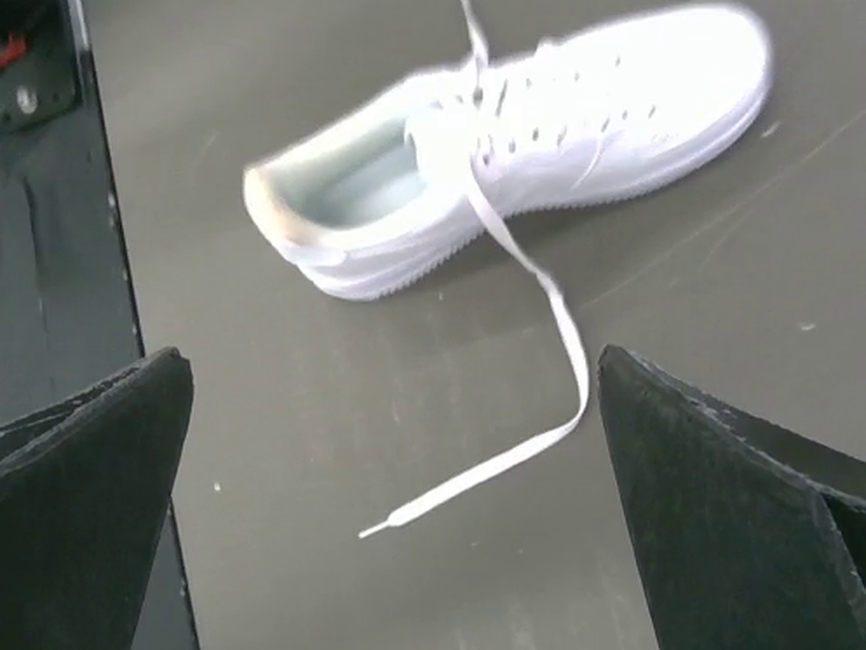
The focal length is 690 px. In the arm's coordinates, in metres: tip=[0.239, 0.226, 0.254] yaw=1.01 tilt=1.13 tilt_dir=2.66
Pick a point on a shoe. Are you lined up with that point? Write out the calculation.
Shoe: at (617, 108)
Where the gripper would land if lowered straight down: (475, 415)
Error right in the picture ≈ 0.076 m
Error up in the picture ≈ 0.136 m
Picture right, in the arm's axes = (cos(yaw), sin(yaw)) = (cos(1.01), sin(1.01)) = (0.532, 0.847)
Picture up, in the arm's axes = (-sin(yaw), cos(yaw)) = (-0.847, 0.532)
Move = error right × picture right + error up × picture up = 0.076 × (0.532, 0.847) + 0.136 × (-0.847, 0.532) = (-0.075, 0.137) m
Target = tip + move = (0.239, 0.226) + (-0.075, 0.137) = (0.164, 0.363) m
Length of the move = √((-0.075)² + 0.137²) = 0.156 m
Lined up (within 0.02 m)? 0.156 ≥ 0.02, so no
